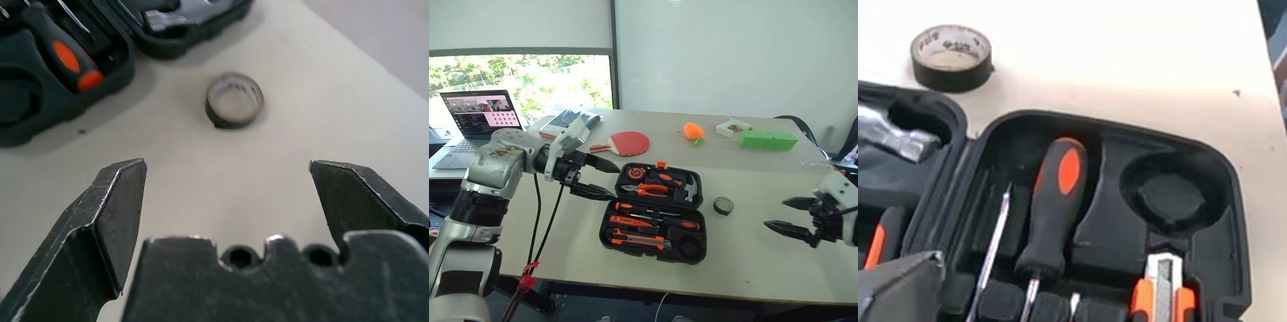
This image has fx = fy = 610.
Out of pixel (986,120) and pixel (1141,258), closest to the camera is pixel (1141,258).
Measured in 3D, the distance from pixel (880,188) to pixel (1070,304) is 10 centimeters.
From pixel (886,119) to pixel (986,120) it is 6 centimeters.
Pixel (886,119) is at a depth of 32 centimeters.
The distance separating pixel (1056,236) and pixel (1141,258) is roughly 4 centimeters.
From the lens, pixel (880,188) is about 28 centimeters away.
